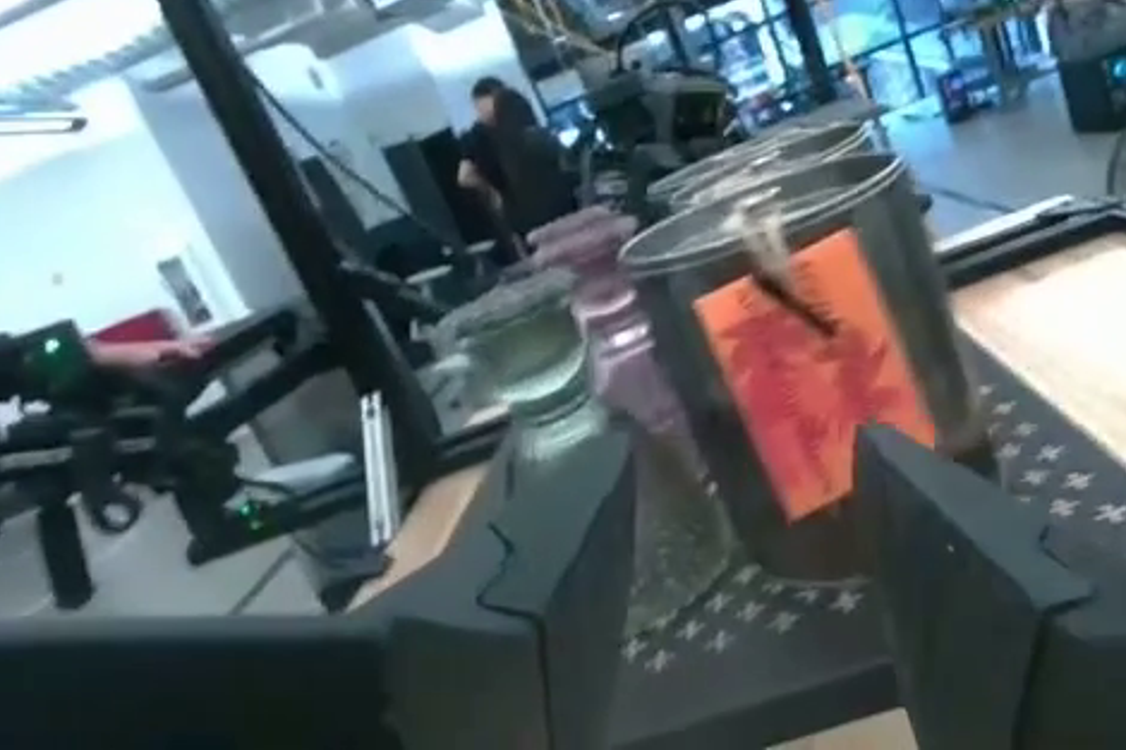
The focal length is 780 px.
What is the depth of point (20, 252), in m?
4.266
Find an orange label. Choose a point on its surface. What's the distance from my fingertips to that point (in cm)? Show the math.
Where the fingertips would meet: pixel (754, 455), depth ≈ 10.9 cm
Orange label: pixel (815, 382), depth ≈ 15.7 cm
Forward = object depth - fingertip depth = 15.7 - 10.9 = 4.8 cm
Right of the fingertips ≈ 1.7 cm
Down from the fingertips ≈ -0.7 cm
Straight-line distance = sqrt(forward^2 + right^2 + down^2) = sqrt(4.8^2 + 1.7^2 + (-0.7)^2) = 5.1 cm
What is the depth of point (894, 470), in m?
0.089
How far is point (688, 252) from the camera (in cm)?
17.1
